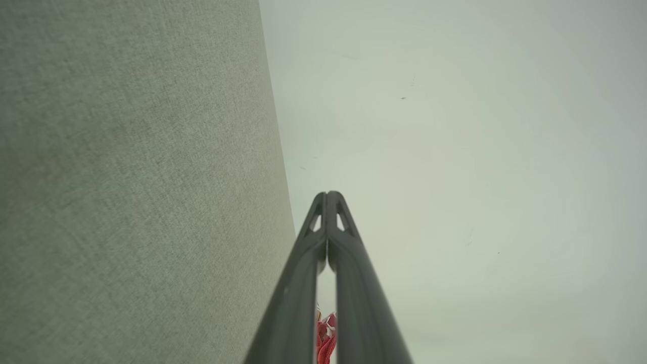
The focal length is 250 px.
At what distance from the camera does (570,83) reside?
41.1 cm
